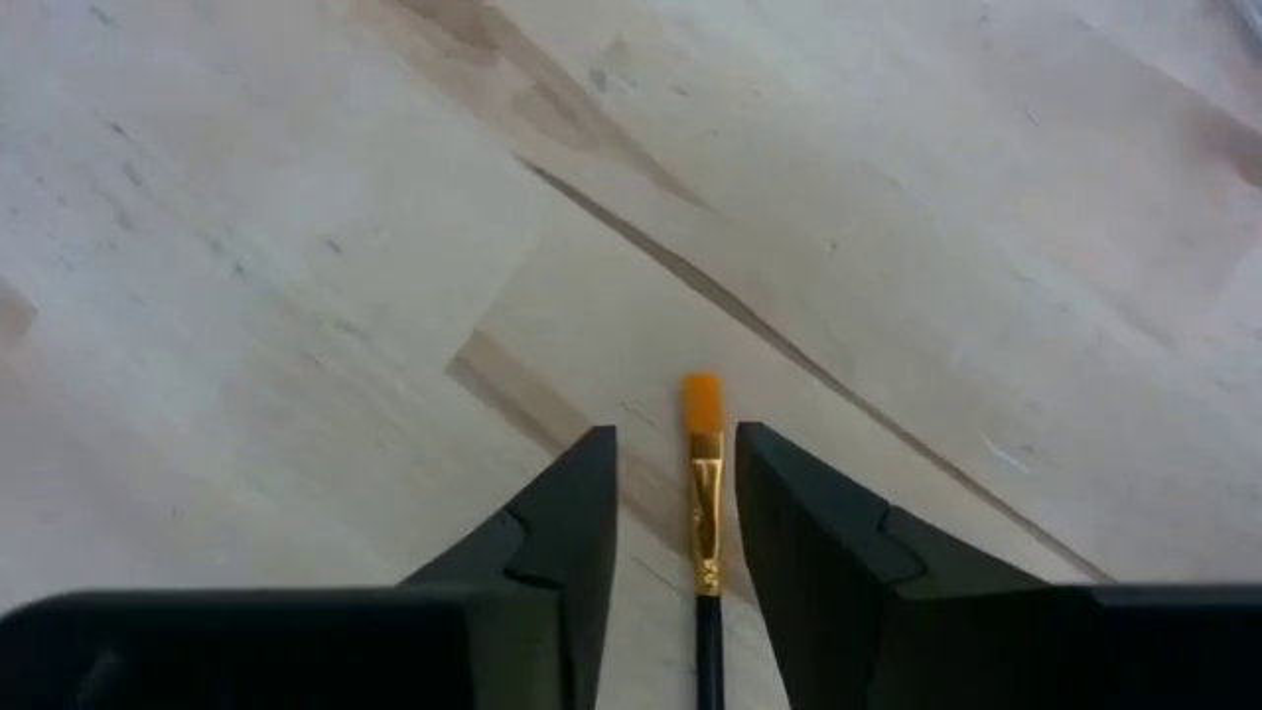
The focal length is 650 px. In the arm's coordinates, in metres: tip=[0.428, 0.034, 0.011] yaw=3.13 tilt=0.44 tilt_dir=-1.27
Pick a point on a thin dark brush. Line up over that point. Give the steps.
Thin dark brush: at (702, 492)
Going straight down, the gripper lands at: (695, 450)
Offset right in the picture: about 0.001 m
Offset up in the picture: about -0.009 m
Picture right, in the arm's axes = (cos(yaw), sin(yaw)) = (cos(3.13), sin(3.13)) = (-1.000, 0.012)
Picture up, in the arm's axes = (-sin(yaw), cos(yaw)) = (-0.012, -1.000)
Move = offset right * picture right + offset up * picture up = 0.001 * (-1.000, 0.012) + (-0.009) * (-0.012, -1.000) = (-0.001, 0.009) m
Target = tip + move = (0.428, 0.034) + (-0.001, 0.009) = (0.427, 0.043) m
Distance to move = sqrt((-0.001)^2 + 0.009^2) = 0.009 m
Lined up before the move (within 0.02 m)? 0.009 < 0.02, so yes
